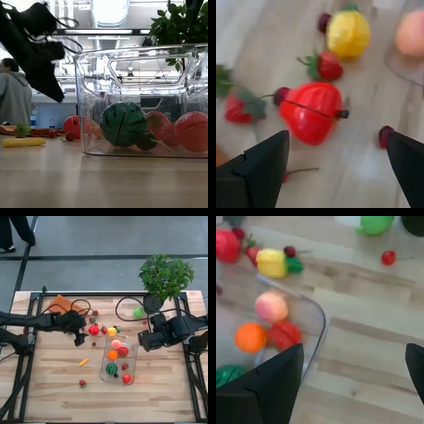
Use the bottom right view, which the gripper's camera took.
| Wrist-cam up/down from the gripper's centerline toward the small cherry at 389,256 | up |
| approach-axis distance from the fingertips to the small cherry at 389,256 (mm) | 251 |
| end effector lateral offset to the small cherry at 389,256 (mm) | 72 to the right |
